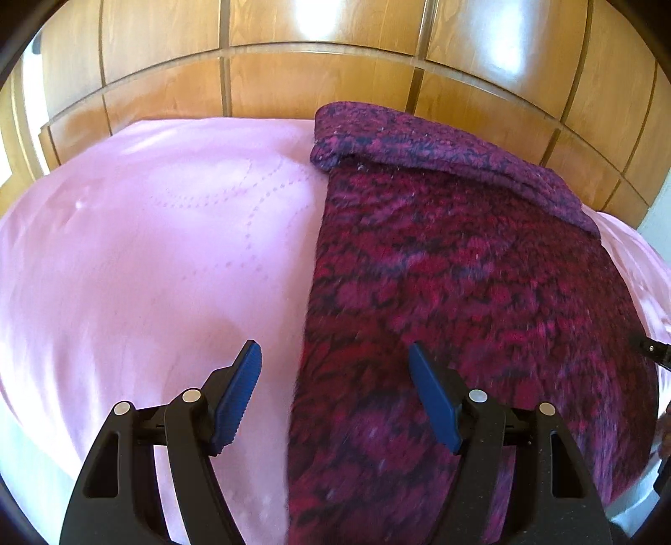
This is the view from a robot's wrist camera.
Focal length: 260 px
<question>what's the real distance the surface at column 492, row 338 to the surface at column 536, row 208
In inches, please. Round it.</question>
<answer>8</answer>
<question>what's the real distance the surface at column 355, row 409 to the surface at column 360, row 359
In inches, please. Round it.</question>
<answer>1</answer>
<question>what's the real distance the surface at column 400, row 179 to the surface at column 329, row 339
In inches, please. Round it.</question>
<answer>6</answer>
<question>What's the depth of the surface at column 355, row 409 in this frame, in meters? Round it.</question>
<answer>0.10</answer>
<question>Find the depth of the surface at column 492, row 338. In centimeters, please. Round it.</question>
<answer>12</answer>
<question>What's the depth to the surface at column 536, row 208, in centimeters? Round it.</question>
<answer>22</answer>
